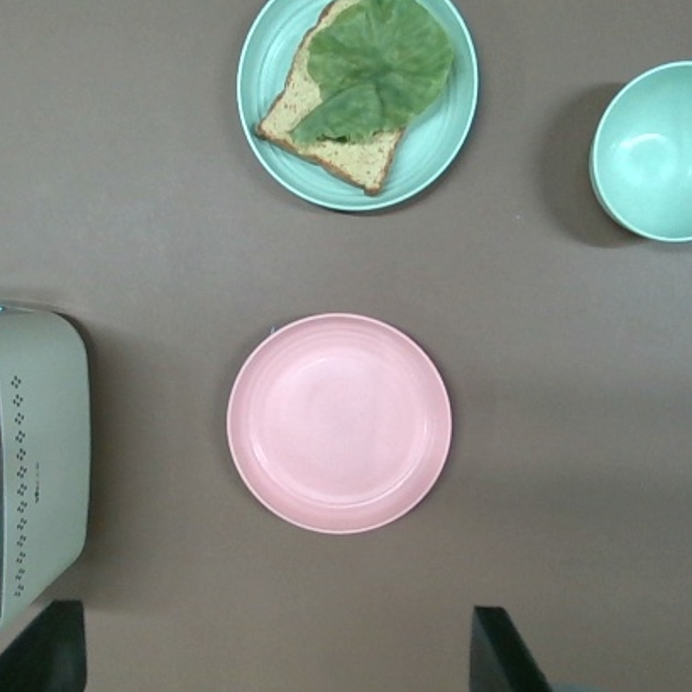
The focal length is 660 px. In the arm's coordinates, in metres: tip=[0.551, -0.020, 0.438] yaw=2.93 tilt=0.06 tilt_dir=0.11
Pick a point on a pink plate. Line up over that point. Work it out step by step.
Pink plate: at (340, 422)
Spot straight below the gripper: (335, 411)
Error right in the picture ≈ 0.004 m
Error up in the picture ≈ -0.010 m
Picture right, in the arm's axes = (cos(yaw), sin(yaw)) = (cos(2.93), sin(2.93)) = (-0.978, 0.210)
Picture up, in the arm's axes = (-sin(yaw), cos(yaw)) = (-0.210, -0.978)
Move = error right × picture right + error up × picture up = 0.004 × (-0.978, 0.210) + (-0.010) × (-0.210, -0.978) = (-0.002, 0.011) m
Goal = tip + move = (0.551, -0.020) + (-0.002, 0.011) = (0.549, -0.009) m
Distance to move = √((-0.002)² + 0.011²) = 0.011 m
Lined up to begin with (within 0.02 m)? 0.011 < 0.02, so yes
